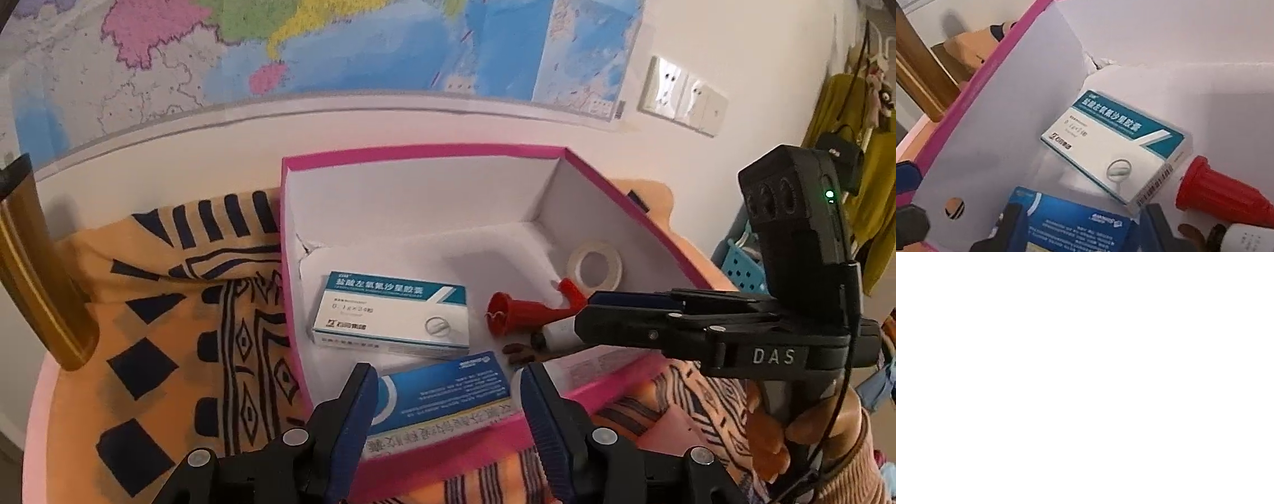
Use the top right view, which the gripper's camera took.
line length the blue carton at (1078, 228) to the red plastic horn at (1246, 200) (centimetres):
10.5
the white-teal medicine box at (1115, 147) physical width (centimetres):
6.7
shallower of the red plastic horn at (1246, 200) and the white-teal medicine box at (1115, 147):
red plastic horn
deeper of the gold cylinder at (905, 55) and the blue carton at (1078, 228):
gold cylinder
